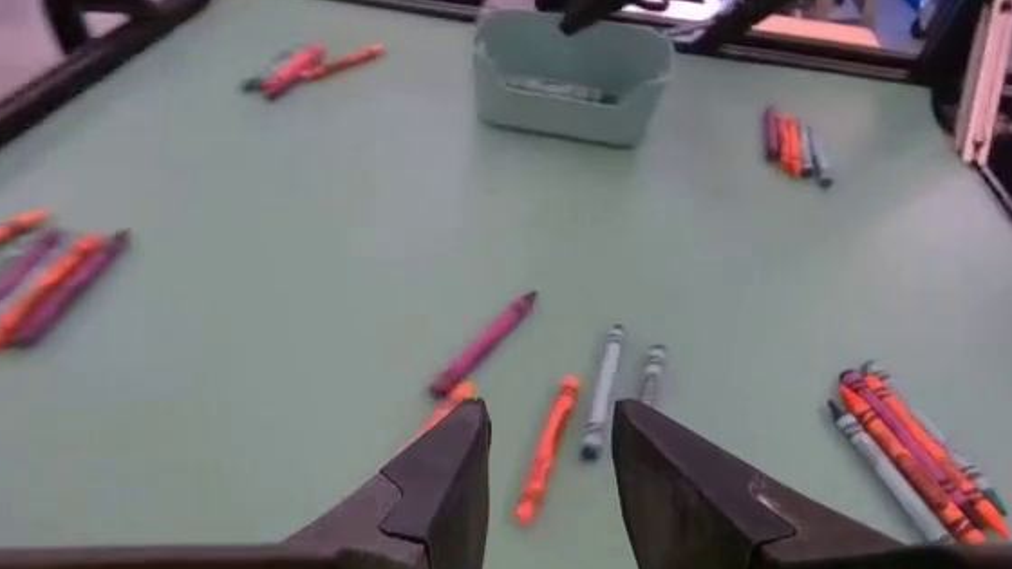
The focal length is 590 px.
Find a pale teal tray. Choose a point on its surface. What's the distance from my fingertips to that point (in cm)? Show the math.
Where the fingertips would meet: pixel (551, 430), depth ≈ 11.0 cm
Pale teal tray: pixel (568, 78), depth ≈ 51.7 cm
Ahead = object depth − fingertip depth = 51.7 − 11.0 = 40.7 cm
Right of the fingertips ≈ 5.3 cm
Down from the fingertips ≈ -24.0 cm
Straight-line distance = √(ahead² + right² + down²) = √(40.7² + 5.3² + (-24.0)²) = 47.5 cm
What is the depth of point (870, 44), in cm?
61.1
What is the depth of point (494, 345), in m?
0.330
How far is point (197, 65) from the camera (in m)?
0.506
